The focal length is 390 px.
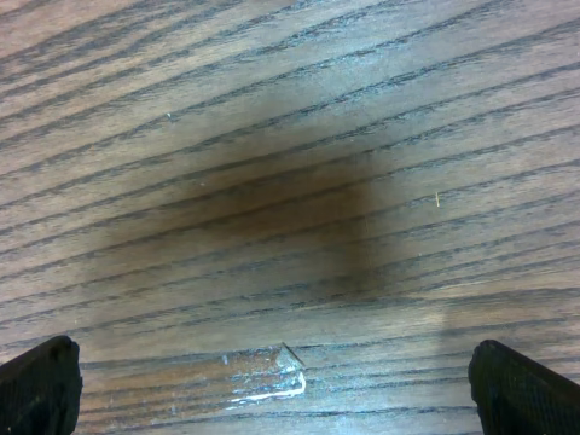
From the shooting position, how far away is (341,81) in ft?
0.35

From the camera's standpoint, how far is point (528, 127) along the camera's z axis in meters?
0.11

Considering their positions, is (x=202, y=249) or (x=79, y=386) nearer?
(x=79, y=386)

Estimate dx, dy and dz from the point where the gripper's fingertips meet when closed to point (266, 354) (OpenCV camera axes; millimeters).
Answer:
(-6, 8, 25)

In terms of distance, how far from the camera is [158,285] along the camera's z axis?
11.9 centimetres

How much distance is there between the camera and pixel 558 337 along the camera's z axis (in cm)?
11.4

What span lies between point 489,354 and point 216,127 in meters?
0.09

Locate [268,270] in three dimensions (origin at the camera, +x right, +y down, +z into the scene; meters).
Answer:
(-0.006, 0.016, 0.116)

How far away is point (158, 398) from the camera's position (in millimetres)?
125

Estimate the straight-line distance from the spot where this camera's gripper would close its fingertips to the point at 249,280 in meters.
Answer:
0.03

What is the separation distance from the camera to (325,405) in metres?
0.12

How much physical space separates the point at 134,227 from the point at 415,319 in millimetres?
88

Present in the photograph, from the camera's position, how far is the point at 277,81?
10.8 cm

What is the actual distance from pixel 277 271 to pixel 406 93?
6.2cm

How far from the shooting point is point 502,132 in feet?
0.35

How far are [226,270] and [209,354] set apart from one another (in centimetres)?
2.8

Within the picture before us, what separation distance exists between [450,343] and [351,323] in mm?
30

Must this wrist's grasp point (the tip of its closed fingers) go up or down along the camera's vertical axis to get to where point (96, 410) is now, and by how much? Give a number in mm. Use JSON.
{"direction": "down", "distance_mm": 29}

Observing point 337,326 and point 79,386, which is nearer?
point 79,386

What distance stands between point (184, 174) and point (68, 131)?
3.7 cm

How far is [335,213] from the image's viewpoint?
0.11 metres

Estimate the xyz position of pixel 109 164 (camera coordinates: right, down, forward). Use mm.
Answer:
(-53, -15, 114)

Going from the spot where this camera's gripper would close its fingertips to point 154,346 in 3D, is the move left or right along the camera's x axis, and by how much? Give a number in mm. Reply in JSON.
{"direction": "left", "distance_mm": 41}

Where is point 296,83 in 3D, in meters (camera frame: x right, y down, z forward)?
(0.002, -0.037, 0.108)
